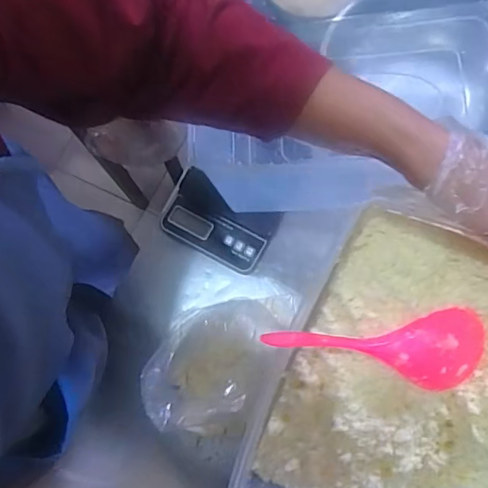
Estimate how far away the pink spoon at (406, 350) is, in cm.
36.8
